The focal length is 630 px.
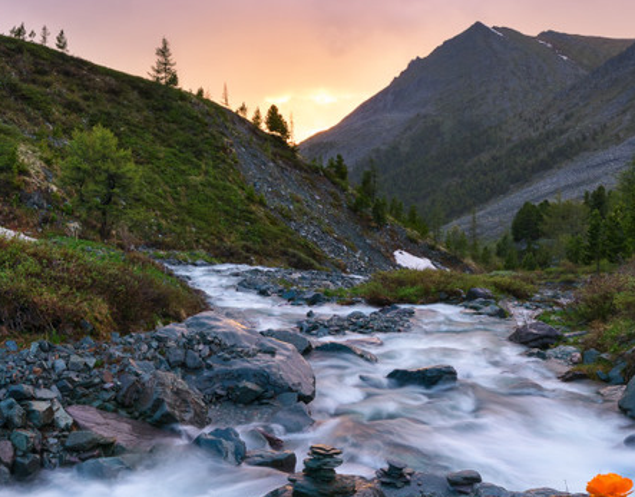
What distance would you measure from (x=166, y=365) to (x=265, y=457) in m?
3.28

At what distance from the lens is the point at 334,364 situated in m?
13.1

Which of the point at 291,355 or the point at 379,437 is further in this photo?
the point at 291,355

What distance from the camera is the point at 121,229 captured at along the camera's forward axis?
35.5 metres

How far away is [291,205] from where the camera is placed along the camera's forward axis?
55.8m

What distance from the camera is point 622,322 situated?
13.4 meters

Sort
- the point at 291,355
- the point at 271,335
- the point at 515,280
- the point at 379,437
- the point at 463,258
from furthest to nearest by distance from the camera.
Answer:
1. the point at 463,258
2. the point at 515,280
3. the point at 271,335
4. the point at 291,355
5. the point at 379,437

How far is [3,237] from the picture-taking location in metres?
14.5

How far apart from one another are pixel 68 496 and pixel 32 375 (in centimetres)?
228

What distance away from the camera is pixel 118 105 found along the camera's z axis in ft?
197

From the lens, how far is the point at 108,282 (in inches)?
505

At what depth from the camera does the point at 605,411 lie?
9.38 meters

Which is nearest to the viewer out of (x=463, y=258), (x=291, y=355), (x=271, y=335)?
(x=291, y=355)

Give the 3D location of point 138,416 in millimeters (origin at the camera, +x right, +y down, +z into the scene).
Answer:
(-2359, 2330, 8685)

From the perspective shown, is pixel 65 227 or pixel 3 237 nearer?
pixel 3 237

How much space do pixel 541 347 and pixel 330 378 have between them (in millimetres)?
6866

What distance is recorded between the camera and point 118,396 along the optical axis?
8903 mm

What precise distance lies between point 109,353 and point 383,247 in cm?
4684

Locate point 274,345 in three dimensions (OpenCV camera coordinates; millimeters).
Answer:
(-720, 1847, 11535)

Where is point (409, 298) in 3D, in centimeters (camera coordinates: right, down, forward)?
(376, 212, 2482)

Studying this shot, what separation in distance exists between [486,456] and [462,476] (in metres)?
2.41

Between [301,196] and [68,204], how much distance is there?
1016 inches

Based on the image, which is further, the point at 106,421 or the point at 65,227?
the point at 65,227
